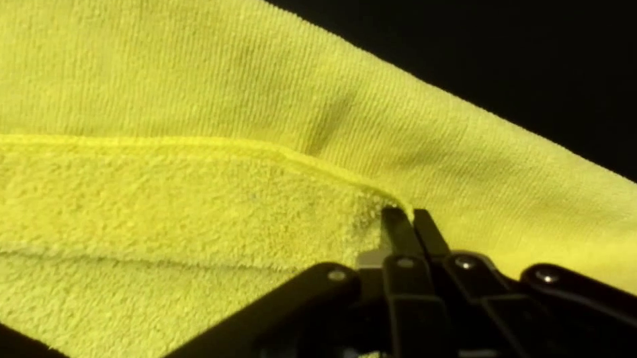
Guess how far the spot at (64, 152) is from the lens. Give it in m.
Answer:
0.175m
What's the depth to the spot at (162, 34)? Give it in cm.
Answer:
16.9cm
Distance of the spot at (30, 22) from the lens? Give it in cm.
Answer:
16.6cm
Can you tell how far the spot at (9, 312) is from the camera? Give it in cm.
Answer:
19.8cm
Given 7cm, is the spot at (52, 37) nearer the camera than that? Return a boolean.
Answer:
false
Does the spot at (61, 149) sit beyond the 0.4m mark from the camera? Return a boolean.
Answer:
false
